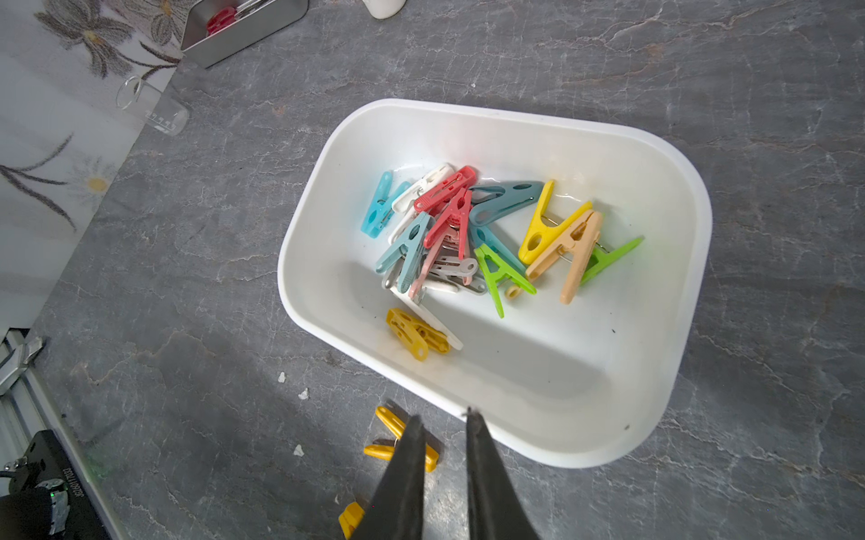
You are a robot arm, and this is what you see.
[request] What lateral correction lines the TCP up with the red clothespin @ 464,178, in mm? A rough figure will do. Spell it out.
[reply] Nineteen millimetres right
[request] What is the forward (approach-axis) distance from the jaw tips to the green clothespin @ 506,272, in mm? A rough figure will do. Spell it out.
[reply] One hundred twenty-three millimetres
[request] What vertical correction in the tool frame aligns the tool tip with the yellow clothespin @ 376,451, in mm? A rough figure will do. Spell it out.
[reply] One hundred twenty-eight millimetres down
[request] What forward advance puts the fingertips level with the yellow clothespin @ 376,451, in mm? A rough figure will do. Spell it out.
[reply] Seventy-nine millimetres
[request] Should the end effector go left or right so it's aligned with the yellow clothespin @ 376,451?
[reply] Left
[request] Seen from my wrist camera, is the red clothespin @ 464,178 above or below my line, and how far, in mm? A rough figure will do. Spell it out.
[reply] Thirty-four millimetres up
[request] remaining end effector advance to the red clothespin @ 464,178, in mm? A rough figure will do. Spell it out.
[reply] One hundred eighty-four millimetres
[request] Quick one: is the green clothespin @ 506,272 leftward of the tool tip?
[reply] Nope
